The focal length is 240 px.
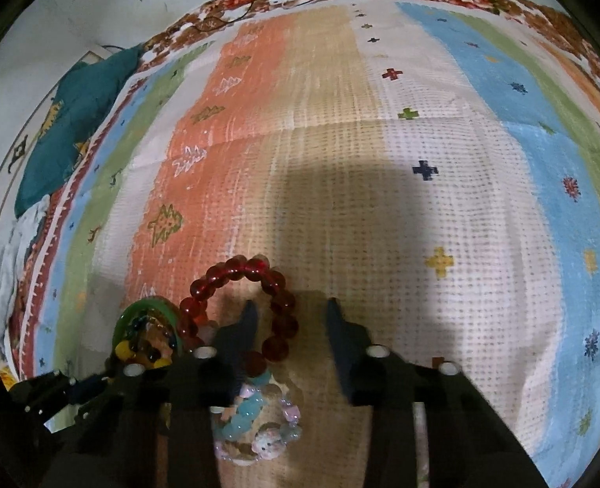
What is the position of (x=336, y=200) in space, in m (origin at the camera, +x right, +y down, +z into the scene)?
(0.022, -0.026, 0.140)

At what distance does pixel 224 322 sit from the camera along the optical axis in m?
0.131

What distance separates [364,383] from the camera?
67 millimetres

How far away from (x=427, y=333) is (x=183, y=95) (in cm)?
38.2

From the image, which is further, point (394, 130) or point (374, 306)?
point (394, 130)

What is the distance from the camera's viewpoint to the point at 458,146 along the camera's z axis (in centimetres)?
12.8

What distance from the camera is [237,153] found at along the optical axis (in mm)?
180

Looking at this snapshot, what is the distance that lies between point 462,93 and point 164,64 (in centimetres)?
64.2

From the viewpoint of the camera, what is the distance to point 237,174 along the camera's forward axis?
0.558 feet

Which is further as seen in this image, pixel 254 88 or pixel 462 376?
pixel 254 88

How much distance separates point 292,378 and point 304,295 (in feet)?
0.146

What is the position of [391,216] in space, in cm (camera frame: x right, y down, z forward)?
(5.1, -1.6, 12.6)

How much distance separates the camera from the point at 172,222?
173 mm

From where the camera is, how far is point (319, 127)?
16.6cm

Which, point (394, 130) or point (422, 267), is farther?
point (394, 130)

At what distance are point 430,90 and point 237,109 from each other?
0.182 meters

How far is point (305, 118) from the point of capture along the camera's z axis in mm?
175

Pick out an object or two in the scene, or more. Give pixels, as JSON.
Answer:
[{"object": "teal cloth", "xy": [73, 137]}]
